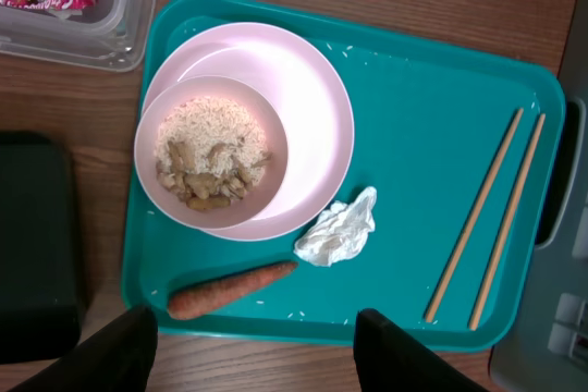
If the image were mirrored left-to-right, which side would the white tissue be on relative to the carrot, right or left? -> left
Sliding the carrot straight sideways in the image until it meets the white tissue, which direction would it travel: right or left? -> right
